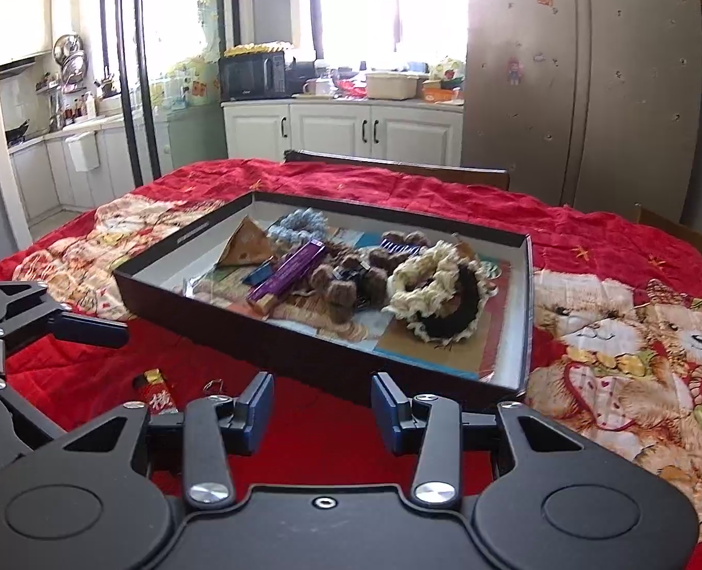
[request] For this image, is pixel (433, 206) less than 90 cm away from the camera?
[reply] yes
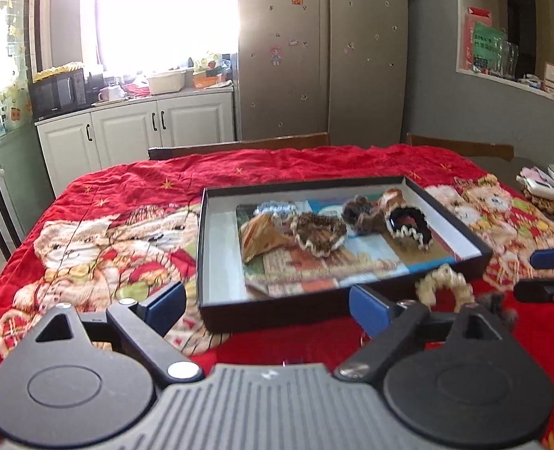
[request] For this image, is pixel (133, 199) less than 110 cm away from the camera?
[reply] yes
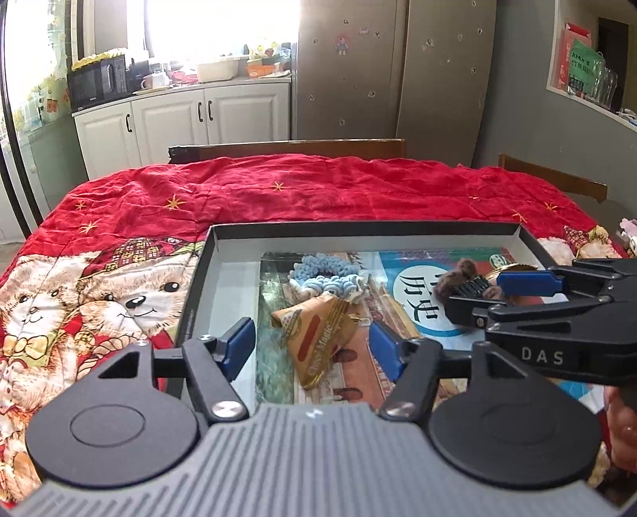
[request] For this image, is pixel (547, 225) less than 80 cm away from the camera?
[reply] yes
